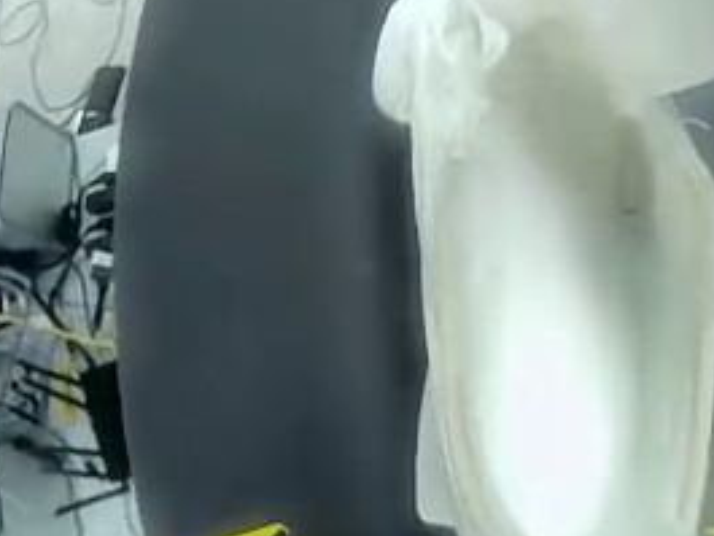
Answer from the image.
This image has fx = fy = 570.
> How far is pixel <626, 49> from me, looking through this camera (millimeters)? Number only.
127
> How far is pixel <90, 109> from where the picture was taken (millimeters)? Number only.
1144
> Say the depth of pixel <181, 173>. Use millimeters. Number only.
251
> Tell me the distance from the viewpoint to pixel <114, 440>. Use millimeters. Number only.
901
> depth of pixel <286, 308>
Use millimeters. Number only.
231
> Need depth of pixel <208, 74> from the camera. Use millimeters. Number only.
258
